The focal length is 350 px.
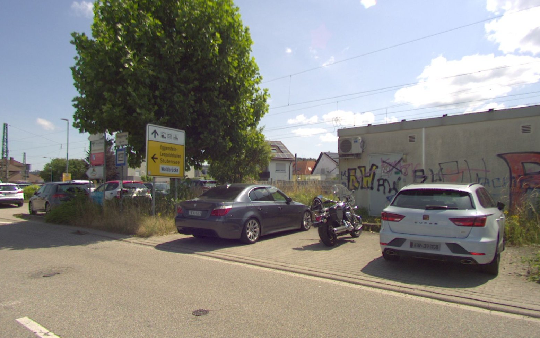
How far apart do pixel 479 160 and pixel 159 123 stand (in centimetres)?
1030

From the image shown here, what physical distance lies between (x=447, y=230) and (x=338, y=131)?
346 inches

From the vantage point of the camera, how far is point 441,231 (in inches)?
211

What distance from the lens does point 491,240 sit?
204 inches

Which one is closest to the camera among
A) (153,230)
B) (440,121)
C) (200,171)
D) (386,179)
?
(153,230)

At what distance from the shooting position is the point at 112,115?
9.88m

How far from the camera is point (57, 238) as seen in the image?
29.5 ft

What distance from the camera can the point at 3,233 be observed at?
981cm

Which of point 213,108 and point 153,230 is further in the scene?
point 213,108

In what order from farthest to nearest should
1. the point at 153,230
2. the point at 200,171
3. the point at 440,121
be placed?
the point at 200,171, the point at 440,121, the point at 153,230

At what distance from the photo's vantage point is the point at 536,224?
8651 mm

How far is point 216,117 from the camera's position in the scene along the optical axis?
12932mm

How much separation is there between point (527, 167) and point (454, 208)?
657 cm

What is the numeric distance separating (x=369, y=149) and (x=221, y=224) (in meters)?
7.60

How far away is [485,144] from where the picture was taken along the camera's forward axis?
431 inches

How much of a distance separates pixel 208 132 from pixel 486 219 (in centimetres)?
894

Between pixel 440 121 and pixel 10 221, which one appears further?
pixel 10 221

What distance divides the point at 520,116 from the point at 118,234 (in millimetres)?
11897

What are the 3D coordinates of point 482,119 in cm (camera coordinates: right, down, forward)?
(633, -144, 1099)

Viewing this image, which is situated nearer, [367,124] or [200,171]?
[367,124]

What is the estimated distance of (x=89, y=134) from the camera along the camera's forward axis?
36.5ft

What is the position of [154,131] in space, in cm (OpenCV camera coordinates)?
(-346, -110, 1009)

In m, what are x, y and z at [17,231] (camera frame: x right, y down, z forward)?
(-7.98, 1.93, 10.25)
